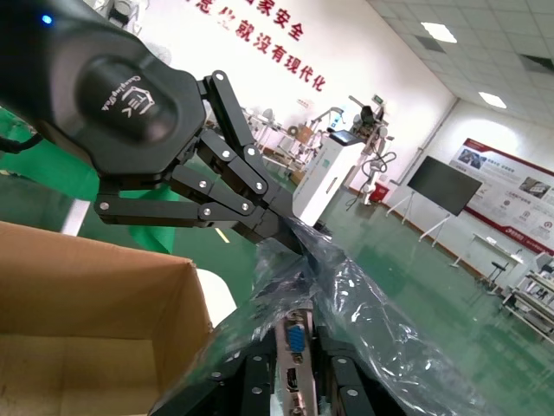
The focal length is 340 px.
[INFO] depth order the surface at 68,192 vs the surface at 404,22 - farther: surface at 404,22
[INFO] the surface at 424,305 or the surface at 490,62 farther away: surface at 490,62
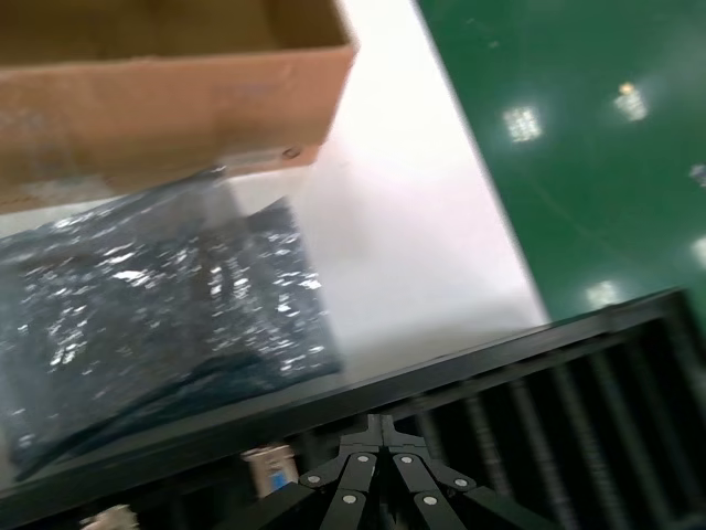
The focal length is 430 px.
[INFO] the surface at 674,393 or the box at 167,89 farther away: surface at 674,393
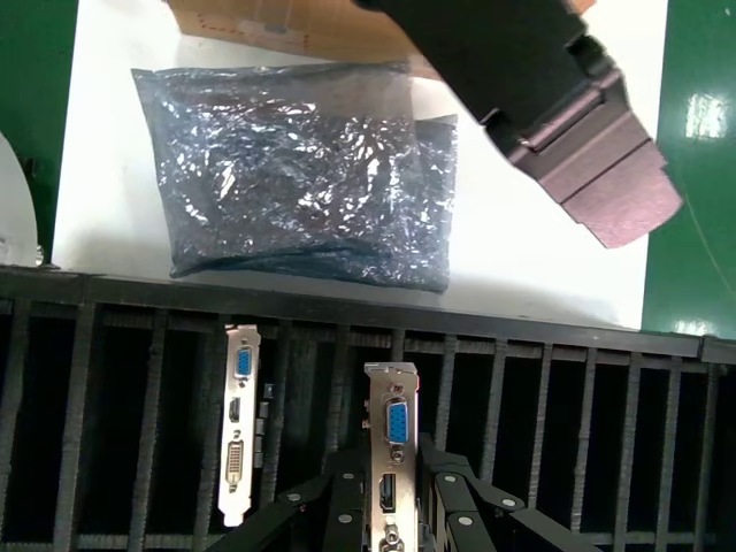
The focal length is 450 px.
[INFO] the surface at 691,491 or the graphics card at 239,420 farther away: surface at 691,491
